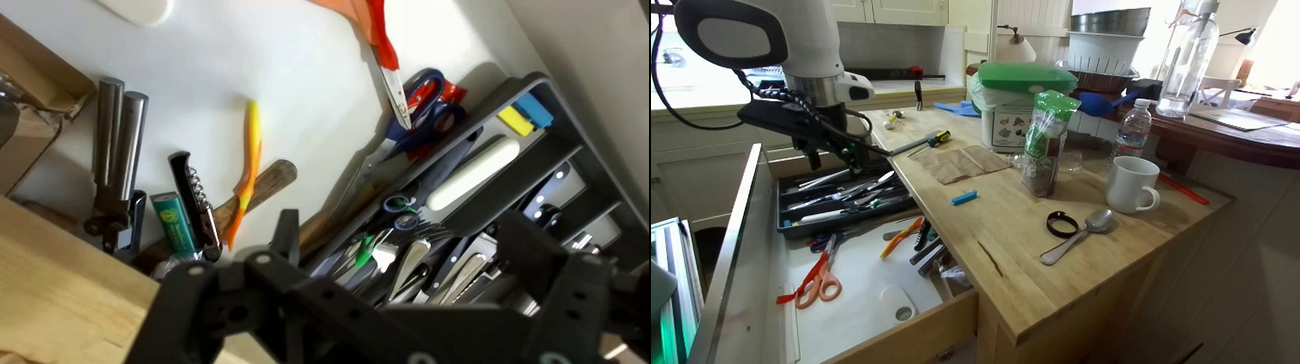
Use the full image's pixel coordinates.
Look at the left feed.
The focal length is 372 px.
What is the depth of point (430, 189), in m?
0.383
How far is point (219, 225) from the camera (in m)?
0.399
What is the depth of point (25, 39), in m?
0.296
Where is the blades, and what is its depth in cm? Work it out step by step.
Pixel: (393, 91)
Edges: (387, 68), (407, 130)
Apparent span = √((407 − 387)² + (130 − 68)²) = 65 px
Actual span ≈ 6.2 cm
Depth = focal length × actual span / apparent span = 372 × 6.2 / 65 = 35.5 cm
